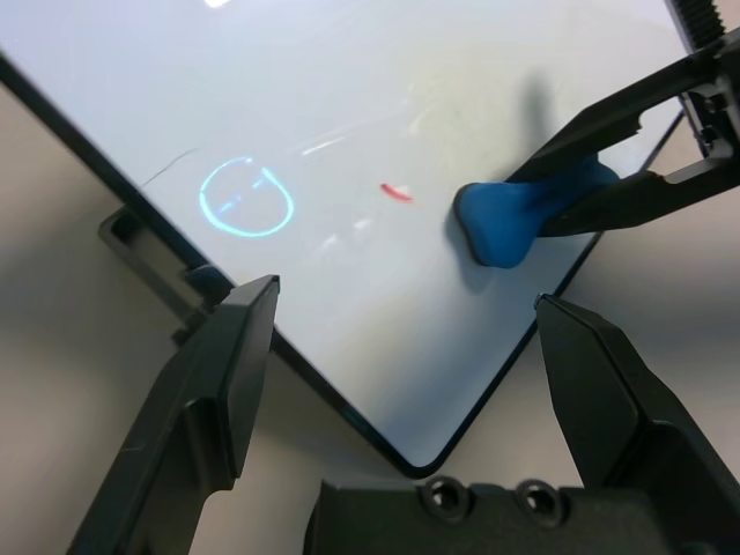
**between the black knob at <205, 281> and pixel <354, 167> which is further from camera**
pixel <354, 167>

**Taking pixel <330, 223> as the closer one, how much farther is pixel <533, 263>?**
5.8 cm

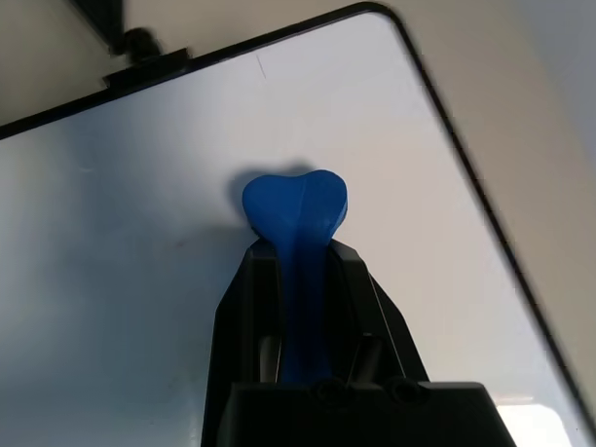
**between the small bright blue eraser block at <295, 209> and pixel <415, 419> which is further from camera**
the small bright blue eraser block at <295, 209>

